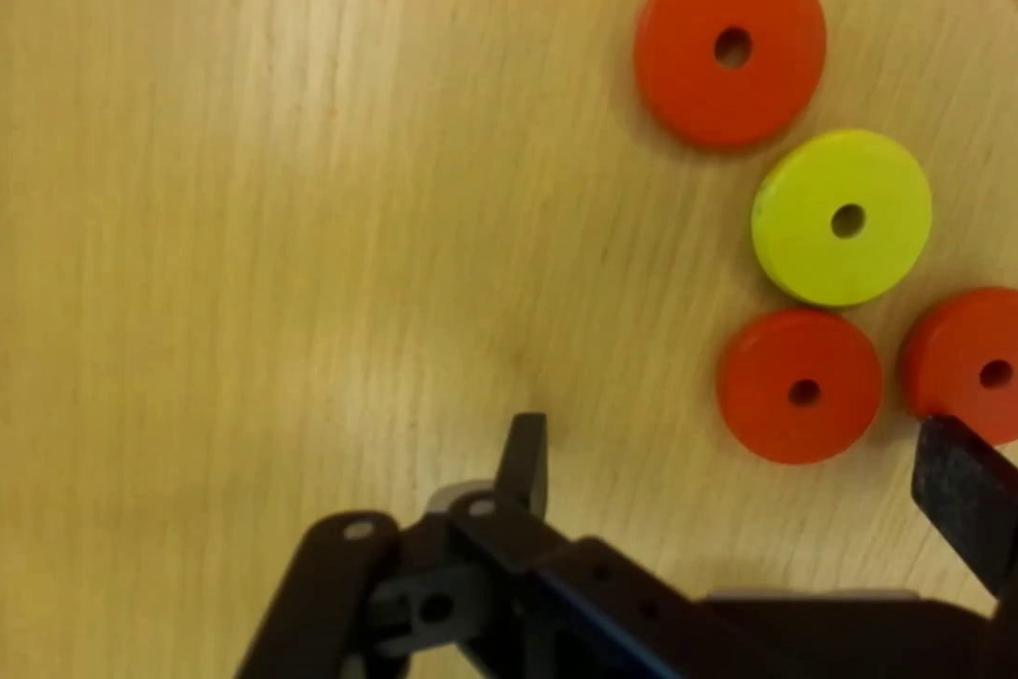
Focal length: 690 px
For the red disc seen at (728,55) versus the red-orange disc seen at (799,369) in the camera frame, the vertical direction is up.
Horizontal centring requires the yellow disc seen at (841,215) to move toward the left.
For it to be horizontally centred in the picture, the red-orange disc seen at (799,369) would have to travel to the left.
